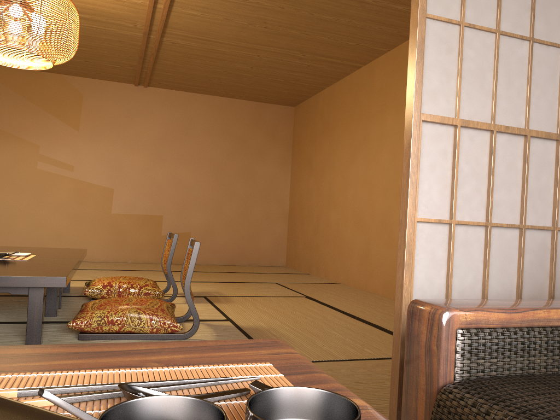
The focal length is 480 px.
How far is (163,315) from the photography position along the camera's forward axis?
2.67 m

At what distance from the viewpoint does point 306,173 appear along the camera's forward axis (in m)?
6.95

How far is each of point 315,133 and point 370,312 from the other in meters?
3.44

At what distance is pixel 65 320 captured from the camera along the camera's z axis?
299 cm

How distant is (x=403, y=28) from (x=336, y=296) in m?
2.55

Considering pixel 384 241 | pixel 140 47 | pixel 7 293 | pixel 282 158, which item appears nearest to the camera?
pixel 7 293

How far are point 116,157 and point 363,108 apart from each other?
3.48 metres

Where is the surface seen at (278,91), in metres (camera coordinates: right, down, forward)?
(-0.03, -1.78, 6.74)

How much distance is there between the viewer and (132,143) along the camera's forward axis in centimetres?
680

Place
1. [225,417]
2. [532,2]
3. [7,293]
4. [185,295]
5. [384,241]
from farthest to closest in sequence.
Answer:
[384,241] > [7,293] > [185,295] > [532,2] > [225,417]

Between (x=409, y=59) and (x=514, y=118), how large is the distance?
199 cm

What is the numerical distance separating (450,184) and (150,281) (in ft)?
8.11

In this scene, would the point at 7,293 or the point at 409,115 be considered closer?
the point at 409,115

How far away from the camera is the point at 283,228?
7542 mm

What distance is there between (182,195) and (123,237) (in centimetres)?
102

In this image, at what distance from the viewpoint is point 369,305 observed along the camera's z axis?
13.9 feet

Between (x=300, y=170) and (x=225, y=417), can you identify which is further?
(x=300, y=170)

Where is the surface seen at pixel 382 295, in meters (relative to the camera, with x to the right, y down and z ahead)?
(1.02, 0.75, 4.84)

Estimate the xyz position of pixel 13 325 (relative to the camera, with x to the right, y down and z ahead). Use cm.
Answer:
(-153, 61, 278)

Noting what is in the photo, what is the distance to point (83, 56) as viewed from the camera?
5702 mm

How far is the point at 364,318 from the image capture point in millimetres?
3625

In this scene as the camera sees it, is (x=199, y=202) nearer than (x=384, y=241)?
No

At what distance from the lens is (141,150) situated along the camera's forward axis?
22.4ft
